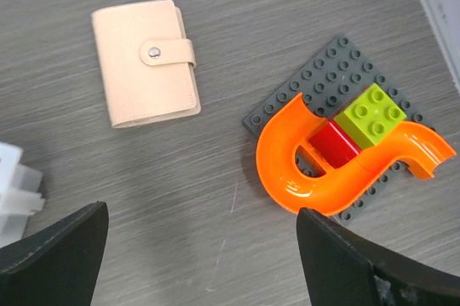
How much distance separates the camera from the beige-tan folding card holder at 146,60? Use centimeters. Digits only.
Answer:
31.3
What width must the gripper clear to close on the beige-tan folding card holder at 146,60? Use centimeters. Digits only.
Answer:
8.0
